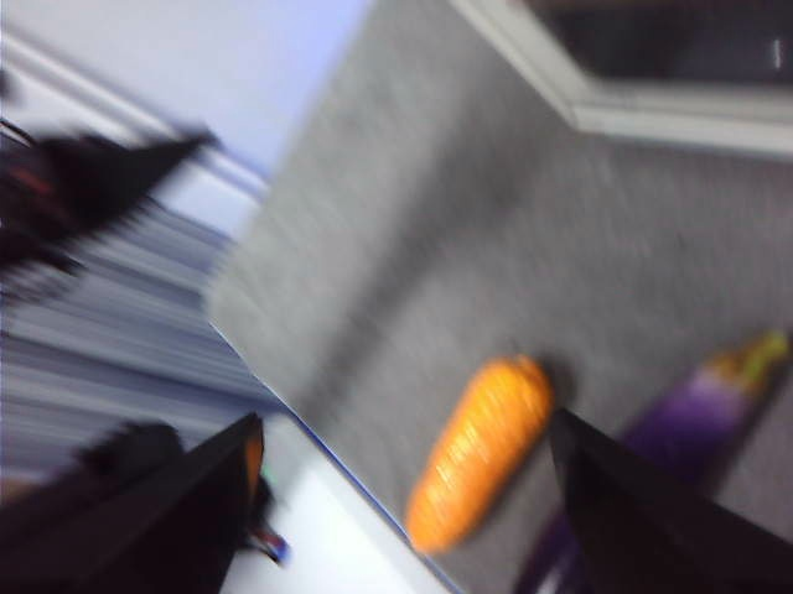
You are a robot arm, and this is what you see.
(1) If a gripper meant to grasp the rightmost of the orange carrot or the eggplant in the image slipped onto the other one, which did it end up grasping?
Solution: The orange carrot
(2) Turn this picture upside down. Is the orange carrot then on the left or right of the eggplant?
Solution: Right
